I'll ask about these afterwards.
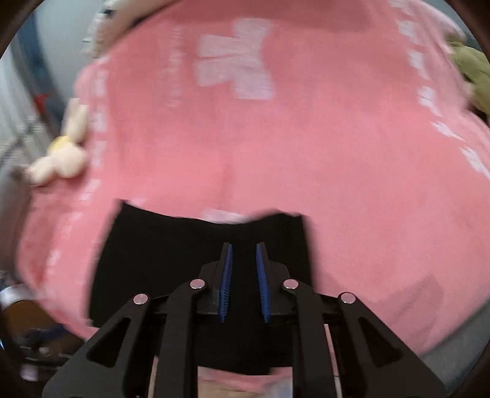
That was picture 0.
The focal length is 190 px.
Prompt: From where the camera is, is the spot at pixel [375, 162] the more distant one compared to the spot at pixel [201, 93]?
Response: no

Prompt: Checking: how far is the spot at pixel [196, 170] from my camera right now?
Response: around 42.1 centimeters

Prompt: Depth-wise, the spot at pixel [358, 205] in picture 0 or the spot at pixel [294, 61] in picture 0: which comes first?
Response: the spot at pixel [358, 205] in picture 0

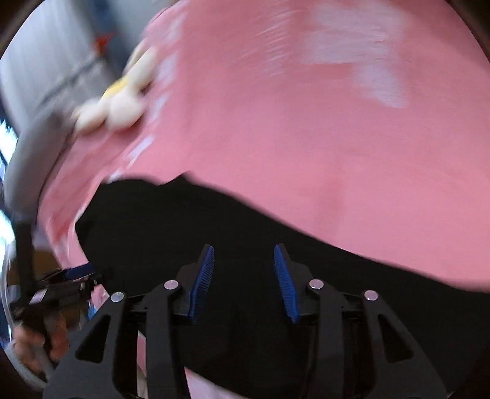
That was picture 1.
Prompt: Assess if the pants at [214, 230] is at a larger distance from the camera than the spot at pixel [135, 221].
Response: no

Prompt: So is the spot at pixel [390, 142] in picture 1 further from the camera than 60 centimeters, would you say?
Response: no

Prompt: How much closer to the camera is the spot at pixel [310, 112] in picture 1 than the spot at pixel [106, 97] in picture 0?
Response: 17.4 centimeters

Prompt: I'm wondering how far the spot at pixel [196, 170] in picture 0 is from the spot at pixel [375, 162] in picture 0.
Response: around 36.7 centimeters

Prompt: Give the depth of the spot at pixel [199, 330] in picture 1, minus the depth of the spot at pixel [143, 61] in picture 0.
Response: -26.5 centimeters

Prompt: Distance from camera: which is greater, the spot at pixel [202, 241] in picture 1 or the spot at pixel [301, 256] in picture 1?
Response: the spot at pixel [202, 241] in picture 1

